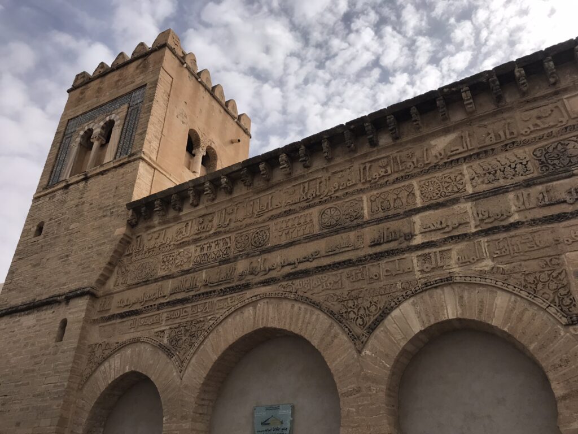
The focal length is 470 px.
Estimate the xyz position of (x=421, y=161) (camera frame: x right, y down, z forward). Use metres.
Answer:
(1.34, -0.56, 4.79)

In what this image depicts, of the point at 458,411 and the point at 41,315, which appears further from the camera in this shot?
the point at 41,315

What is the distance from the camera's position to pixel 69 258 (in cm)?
689

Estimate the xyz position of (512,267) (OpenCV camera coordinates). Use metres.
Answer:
(1.80, 0.40, 3.80)

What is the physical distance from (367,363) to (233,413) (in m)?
1.74

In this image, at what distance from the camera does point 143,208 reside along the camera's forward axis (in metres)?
6.58

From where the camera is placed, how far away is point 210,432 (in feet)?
16.4

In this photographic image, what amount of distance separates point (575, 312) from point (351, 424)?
6.33 feet

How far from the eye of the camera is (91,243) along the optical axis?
6.82 m

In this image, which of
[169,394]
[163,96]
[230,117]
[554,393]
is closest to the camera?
[554,393]

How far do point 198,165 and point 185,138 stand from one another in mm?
527

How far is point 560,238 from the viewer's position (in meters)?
3.73

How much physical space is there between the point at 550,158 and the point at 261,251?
118 inches

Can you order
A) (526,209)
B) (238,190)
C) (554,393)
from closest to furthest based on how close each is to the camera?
(554,393) < (526,209) < (238,190)

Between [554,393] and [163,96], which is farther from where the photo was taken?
[163,96]

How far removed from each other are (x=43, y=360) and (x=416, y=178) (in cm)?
516

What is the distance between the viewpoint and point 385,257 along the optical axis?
446cm

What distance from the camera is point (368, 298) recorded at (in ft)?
14.2

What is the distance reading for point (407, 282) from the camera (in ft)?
13.9

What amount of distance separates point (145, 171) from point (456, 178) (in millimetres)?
4756

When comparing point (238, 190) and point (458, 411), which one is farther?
point (238, 190)

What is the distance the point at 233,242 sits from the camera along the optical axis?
18.6 ft

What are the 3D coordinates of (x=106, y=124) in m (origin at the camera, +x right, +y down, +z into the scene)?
(-3.25, -1.65, 8.43)
